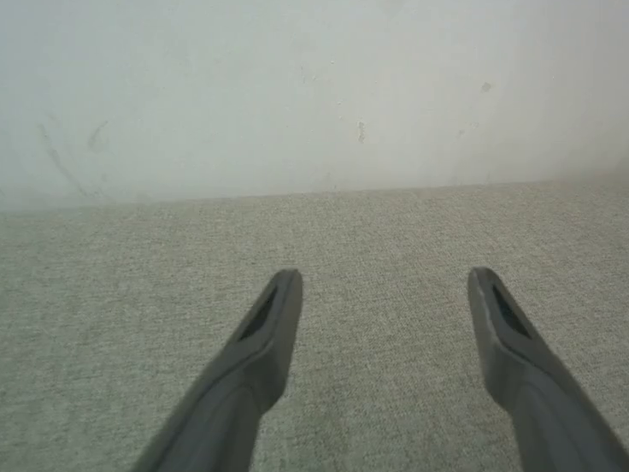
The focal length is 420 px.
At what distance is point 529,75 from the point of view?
391 mm

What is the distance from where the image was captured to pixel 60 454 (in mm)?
154

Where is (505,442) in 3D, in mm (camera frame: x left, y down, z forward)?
(-65, 72, 138)

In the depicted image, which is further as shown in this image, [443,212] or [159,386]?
[443,212]

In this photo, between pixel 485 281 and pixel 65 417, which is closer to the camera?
pixel 485 281

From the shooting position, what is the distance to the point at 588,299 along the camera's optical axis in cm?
18.8

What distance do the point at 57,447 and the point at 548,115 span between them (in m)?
0.473

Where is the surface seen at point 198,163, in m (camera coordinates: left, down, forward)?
(0.106, -0.067, 0.418)

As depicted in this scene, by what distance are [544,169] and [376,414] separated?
42.0 centimetres

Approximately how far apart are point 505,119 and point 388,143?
0.131 metres

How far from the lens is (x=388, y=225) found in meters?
0.256

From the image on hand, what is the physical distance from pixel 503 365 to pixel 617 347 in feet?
0.429

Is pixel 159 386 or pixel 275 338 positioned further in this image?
pixel 159 386

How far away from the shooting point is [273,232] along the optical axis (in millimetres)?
259

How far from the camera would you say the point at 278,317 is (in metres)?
0.088

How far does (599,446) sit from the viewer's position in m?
0.055

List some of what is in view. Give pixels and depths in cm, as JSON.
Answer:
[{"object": "pale wall", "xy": [285, 51], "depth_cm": 36.4}]

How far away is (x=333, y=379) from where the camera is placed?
0.168m
